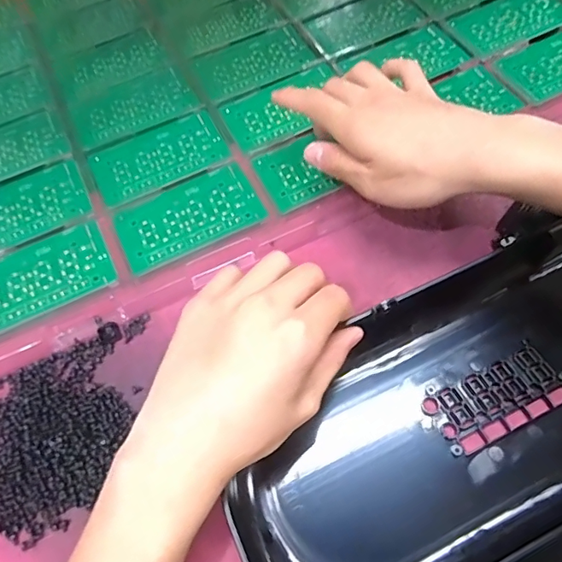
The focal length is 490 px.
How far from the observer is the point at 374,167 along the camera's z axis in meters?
0.302

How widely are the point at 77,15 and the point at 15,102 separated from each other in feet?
0.424

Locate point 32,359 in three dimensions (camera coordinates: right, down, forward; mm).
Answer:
(-164, 52, 325)

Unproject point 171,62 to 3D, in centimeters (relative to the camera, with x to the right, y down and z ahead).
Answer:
(-10.2, -20.3, 45.8)

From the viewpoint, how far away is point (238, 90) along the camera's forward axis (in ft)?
1.425

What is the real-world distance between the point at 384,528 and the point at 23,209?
1.106 feet

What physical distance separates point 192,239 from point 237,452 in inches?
6.99

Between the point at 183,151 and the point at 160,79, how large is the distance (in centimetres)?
9.4

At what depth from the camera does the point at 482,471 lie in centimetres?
28.1

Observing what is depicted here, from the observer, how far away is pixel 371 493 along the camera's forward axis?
0.926ft

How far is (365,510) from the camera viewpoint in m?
0.279

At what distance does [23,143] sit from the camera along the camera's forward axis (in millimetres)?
414

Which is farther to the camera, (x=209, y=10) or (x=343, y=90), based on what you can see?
(x=209, y=10)

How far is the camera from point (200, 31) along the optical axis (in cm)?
47.9

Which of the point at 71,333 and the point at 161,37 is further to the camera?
the point at 161,37

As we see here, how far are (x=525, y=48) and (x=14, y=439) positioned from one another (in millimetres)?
502

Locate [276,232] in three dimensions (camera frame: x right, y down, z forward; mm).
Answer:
(-3, -36, 365)

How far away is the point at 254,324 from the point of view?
0.759ft

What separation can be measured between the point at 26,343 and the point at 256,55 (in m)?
0.319

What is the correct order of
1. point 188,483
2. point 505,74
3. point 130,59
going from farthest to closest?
point 130,59, point 505,74, point 188,483

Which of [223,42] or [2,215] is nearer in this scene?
[2,215]

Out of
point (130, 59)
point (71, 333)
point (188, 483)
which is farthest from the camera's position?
point (130, 59)

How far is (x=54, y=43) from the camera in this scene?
19.00 inches
